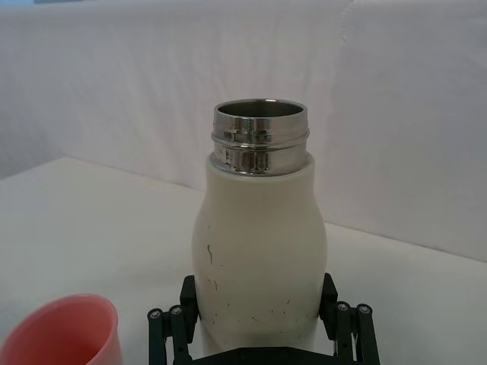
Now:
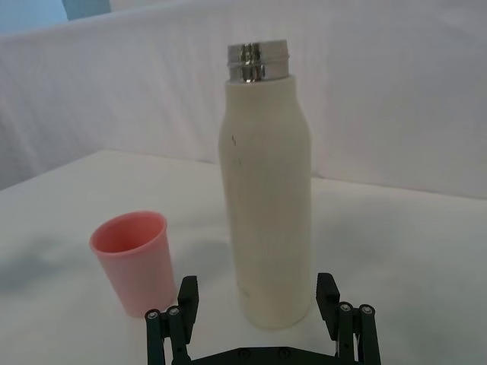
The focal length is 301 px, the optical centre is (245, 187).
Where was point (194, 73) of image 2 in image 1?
[172, 85]
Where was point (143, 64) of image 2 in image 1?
[112, 67]
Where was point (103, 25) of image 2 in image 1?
[66, 15]
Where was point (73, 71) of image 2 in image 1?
[29, 64]
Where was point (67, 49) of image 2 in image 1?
[21, 37]
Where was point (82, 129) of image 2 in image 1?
[39, 131]
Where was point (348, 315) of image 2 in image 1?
on the gripper
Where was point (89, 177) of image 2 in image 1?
[40, 194]
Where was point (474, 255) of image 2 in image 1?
out of view
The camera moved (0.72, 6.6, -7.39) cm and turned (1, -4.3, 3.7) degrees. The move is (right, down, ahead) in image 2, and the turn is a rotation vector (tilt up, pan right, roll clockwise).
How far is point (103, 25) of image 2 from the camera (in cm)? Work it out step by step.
Match in image 1: (66, 15)
Lens distortion: small
Corrected for the turn = (66, 15) rotated by (-1, 4.3, -3.7) degrees = (87, 39)
Parallax in x = 87 − 103 = -16 px
Pixels from centre = 87 − 245 = -158 px
Depth = (focal length × move right − pixels from centre × move ahead) / parallax = (301 × 0.72 − (-158) × (-7.39)) / (-16) = (216.72 − 1167.62) / (-16) = -950.9 / (-16) = 59.4 cm
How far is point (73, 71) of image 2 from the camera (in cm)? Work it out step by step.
Match in image 1: (29, 64)
Lens distortion: small
Corrected for the turn = (29, 64) rotated by (-1, 4.3, -3.7) degrees = (56, 89)
Parallax in y = 89 − 71 = 18 px
Pixels from centre = 89 − 187 = -98 px
Depth = (focal length × move down − pixels from centre × move ahead) / parallax = (301 × 6.6 − (-98) × (-7.39)) / 18 = (1986.6 − 724.22) / 18 = 1262.38 / 18 = 70.1 cm
